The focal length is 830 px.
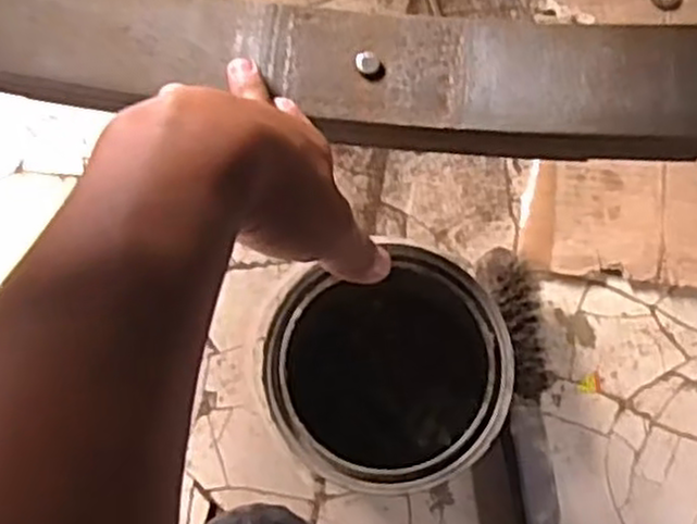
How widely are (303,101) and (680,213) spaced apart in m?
0.376

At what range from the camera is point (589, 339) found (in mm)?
653

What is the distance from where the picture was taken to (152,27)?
424mm

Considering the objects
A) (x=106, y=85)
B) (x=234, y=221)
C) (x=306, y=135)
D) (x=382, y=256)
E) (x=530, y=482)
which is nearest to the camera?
(x=234, y=221)

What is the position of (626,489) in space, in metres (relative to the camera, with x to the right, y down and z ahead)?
(0.210, 0.172, 0.622)

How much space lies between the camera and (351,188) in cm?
68.5

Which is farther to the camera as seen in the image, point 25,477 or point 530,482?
point 530,482

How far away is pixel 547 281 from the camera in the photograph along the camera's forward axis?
0.657 m

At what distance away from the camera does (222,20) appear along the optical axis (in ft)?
1.415

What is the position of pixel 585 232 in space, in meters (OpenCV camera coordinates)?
(0.190, -0.024, 0.660)

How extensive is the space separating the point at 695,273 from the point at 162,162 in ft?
1.729

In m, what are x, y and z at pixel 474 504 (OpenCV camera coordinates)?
(0.095, 0.183, 0.622)

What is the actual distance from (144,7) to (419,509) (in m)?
0.408

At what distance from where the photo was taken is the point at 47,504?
0.195 meters

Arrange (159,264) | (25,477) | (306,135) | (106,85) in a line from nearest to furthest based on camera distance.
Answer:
(25,477) < (159,264) < (306,135) < (106,85)

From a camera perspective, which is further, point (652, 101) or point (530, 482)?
point (530, 482)

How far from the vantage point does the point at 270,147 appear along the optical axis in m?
0.279

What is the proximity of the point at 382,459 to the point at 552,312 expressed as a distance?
0.585 ft

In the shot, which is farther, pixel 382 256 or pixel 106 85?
pixel 106 85

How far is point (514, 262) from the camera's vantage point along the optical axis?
24.48 inches

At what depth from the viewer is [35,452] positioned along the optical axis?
19.6 cm

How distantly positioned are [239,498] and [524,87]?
1.273 ft

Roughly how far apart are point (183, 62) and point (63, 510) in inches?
10.92
